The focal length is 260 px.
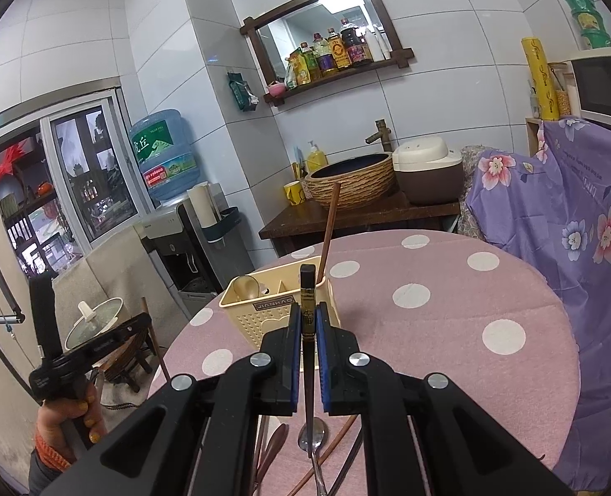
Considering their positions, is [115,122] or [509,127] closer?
[509,127]

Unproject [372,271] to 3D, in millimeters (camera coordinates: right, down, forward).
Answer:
(146, 50, 541)

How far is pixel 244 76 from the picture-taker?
103.5 cm

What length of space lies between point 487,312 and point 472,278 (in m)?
0.095

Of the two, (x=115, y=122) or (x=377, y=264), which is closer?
(x=377, y=264)

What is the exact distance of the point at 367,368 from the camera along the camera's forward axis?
6.9cm

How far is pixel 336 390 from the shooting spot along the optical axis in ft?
0.215

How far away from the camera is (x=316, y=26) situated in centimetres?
90.4

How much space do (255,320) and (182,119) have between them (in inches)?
42.04

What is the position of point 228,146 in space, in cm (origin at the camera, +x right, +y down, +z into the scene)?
(-32.5, -42.9, 98.3)

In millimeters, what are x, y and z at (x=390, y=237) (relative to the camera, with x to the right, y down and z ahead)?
(223, -27, 647)

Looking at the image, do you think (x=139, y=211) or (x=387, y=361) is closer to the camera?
(x=387, y=361)

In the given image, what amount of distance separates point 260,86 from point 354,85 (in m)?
0.499

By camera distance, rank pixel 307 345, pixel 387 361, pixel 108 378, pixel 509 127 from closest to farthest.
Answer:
pixel 307 345 < pixel 387 361 < pixel 108 378 < pixel 509 127

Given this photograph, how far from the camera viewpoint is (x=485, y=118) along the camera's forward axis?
2.763ft

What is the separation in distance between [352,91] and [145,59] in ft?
3.669

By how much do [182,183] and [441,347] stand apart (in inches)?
41.69

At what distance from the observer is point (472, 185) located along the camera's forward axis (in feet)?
2.228

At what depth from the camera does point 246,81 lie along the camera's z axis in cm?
105.0

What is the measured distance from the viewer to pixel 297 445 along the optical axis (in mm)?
248

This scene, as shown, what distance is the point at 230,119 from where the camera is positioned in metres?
0.960

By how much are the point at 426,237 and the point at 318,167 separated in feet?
2.569

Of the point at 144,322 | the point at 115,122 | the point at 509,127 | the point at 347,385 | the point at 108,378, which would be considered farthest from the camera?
the point at 115,122
